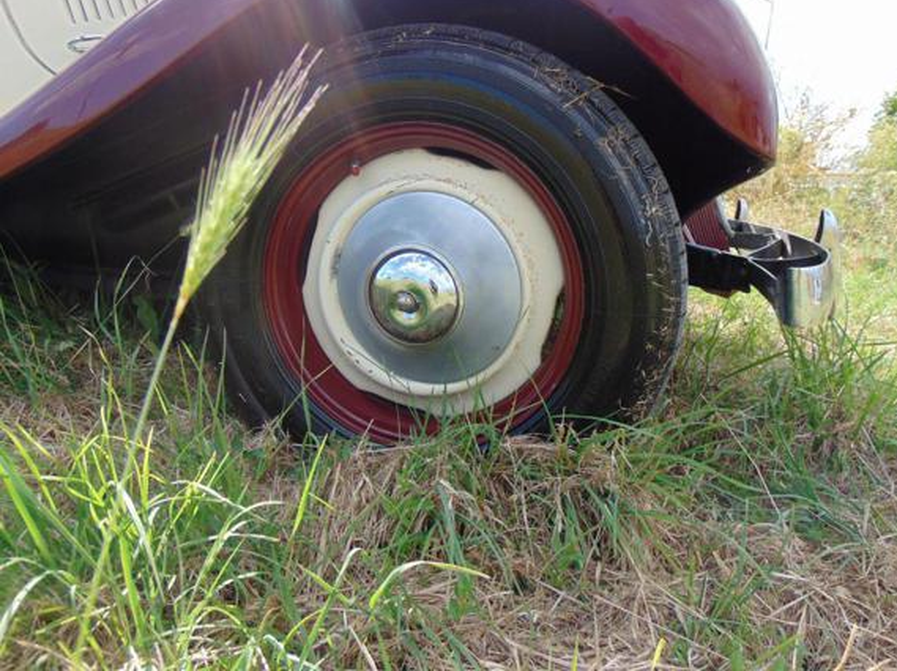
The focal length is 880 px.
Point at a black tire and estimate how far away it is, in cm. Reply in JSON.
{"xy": [549, 148], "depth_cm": 110.7}
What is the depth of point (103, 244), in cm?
140.9
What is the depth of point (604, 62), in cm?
119.9
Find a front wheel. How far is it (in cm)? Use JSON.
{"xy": [453, 248], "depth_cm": 116.4}
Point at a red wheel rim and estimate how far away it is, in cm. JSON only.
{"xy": [292, 300], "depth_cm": 125.0}
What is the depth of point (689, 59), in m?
1.05
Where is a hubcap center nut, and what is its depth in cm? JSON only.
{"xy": [413, 296], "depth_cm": 115.1}
